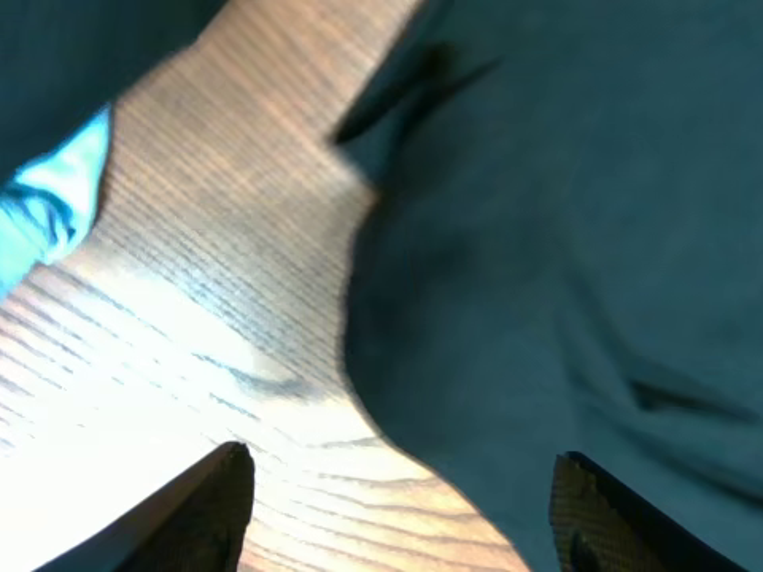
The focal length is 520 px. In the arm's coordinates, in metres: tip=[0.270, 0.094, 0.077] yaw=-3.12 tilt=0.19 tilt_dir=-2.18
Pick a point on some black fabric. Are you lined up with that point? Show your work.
Black fabric: pixel (13, 65)
Going straight down, the gripper lands at: (374, 310)
Offset right in the image: about -0.085 m
Offset up in the image: about 0.074 m
Image right, in the arm's axes = (cos(yaw), sin(yaw)) = (cos(-3.12), sin(-3.12)) = (-1.000, -0.022)
Image up, in the arm's axes = (-sin(yaw), cos(yaw)) = (0.022, -1.000)
Move = offset right * image right + offset up * image up = -0.085 * (-1.000, -0.022) + 0.074 * (0.022, -1.000) = (0.087, -0.072) m
Target = tip + move = (0.270, 0.094) + (0.087, -0.072) = (0.357, 0.022) m
Distance to move = sqrt(0.087^2 + (-0.072)^2) = 0.113 m
Lined up (within 0.02 m)? 0.113 >= 0.02, so no
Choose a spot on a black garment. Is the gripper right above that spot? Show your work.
Black garment: pixel (631, 280)
Going straight down, the gripper lands at: (374, 310)
Offset right in the image: about 0.093 m
Offset up in the image: about 0.009 m
Image right, in the arm's axes = (cos(yaw), sin(yaw)) = (cos(-3.12), sin(-3.12)) = (-1.000, -0.022)
Image up, in the arm's axes = (-sin(yaw), cos(yaw)) = (0.022, -1.000)
Move = offset right * image right + offset up * image up = 0.093 * (-1.000, -0.022) + 0.009 * (0.022, -1.000) = (-0.093, -0.011) m
Target = tip + move = (0.270, 0.094) + (-0.093, -0.011) = (0.177, 0.083) m
Distance to move = sqrt((-0.093)^2 + (-0.011)^2) = 0.094 m
Lined up (within 0.02 m)? 0.094 >= 0.02, so no
